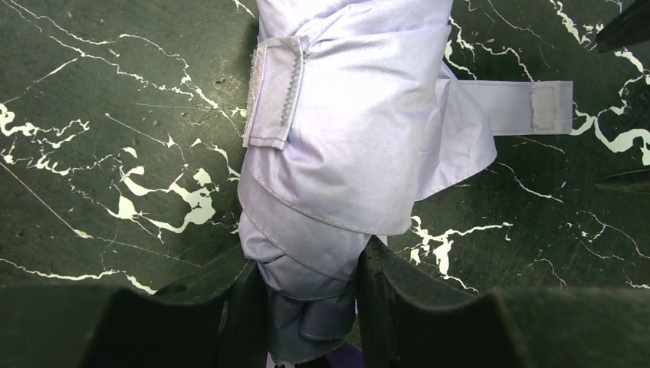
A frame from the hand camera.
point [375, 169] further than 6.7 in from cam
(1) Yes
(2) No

2

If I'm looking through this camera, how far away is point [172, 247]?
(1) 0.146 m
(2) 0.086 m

1

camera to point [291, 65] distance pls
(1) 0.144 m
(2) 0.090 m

2

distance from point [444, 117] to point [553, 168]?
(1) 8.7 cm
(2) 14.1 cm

1

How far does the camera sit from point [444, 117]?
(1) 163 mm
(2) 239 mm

1

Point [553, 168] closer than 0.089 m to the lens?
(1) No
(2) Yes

1

